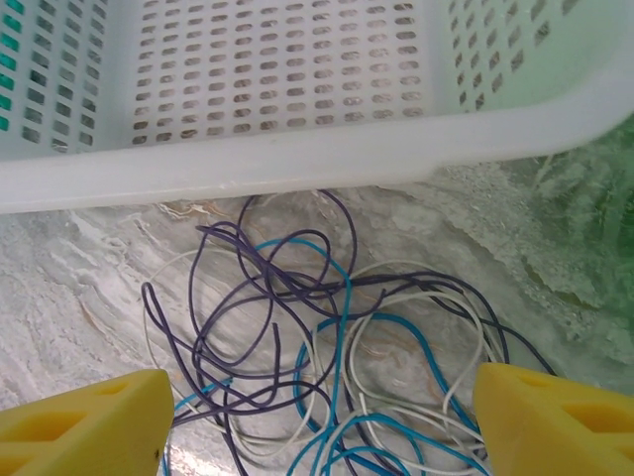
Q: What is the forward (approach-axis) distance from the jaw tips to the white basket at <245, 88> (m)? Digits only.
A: 0.17
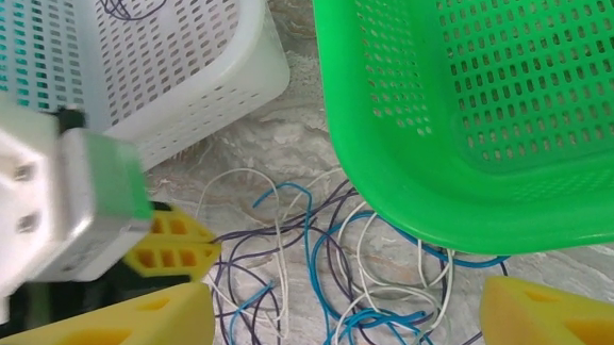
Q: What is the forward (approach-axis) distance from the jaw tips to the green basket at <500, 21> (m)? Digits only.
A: 0.19
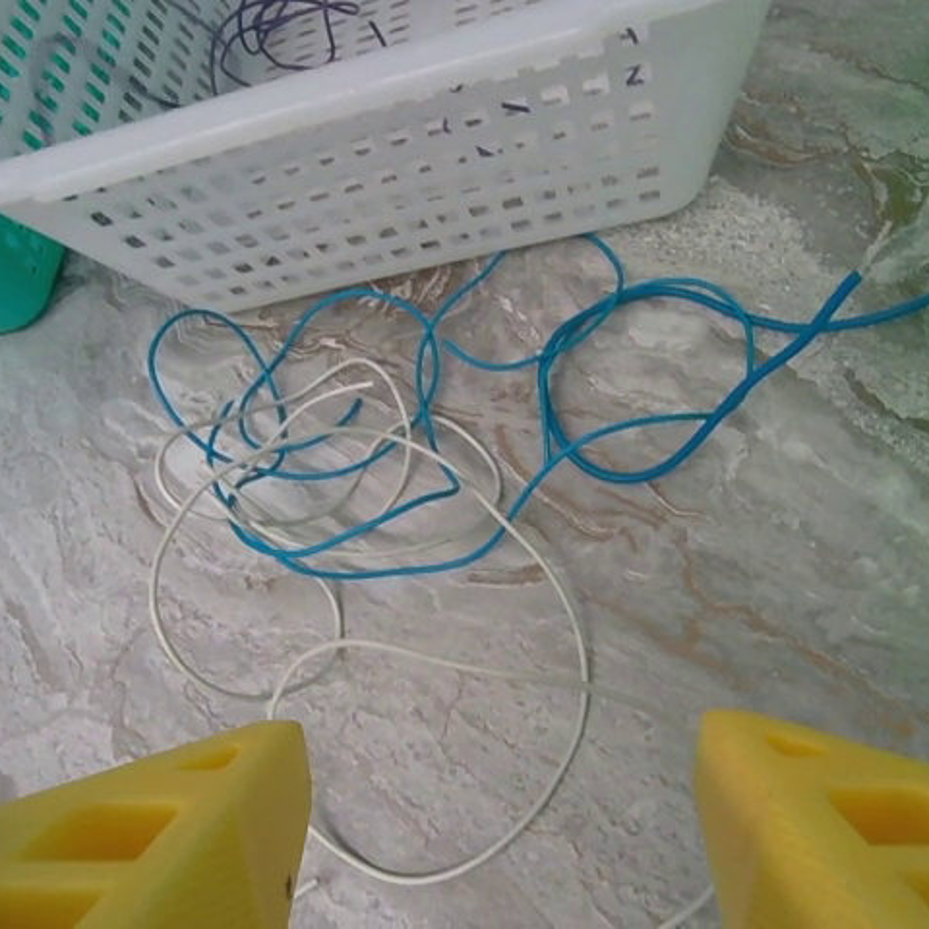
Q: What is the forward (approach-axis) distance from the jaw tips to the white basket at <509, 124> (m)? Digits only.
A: 0.14
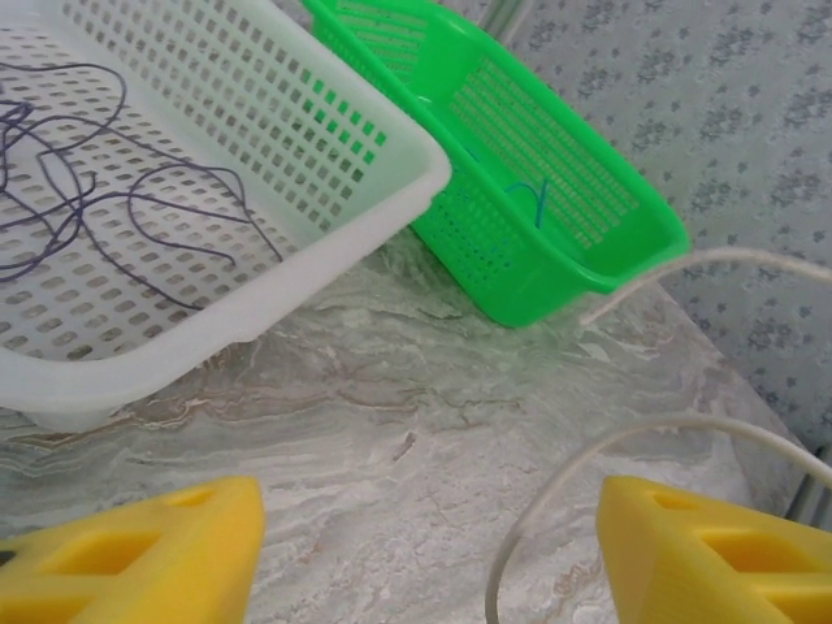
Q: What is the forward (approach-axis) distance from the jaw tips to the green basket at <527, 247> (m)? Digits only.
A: 0.25
